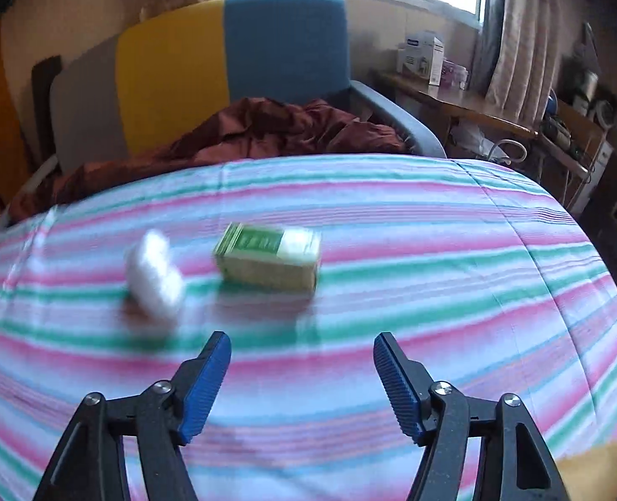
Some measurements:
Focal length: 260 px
the spot at (331, 454) or the spot at (388, 90) nearer to camera
Answer: the spot at (331, 454)
Quick one: depth of the spot at (197, 262)?
Answer: 20.0 cm
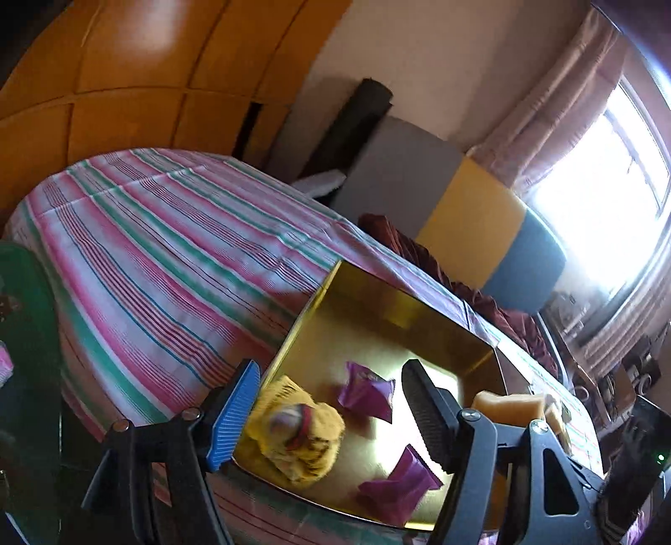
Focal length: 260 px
the spot at (250, 485) or the spot at (151, 359) nearer to camera
Answer: the spot at (250, 485)
Quick one: depth of the spot at (531, 312)?
Answer: 97.4 cm
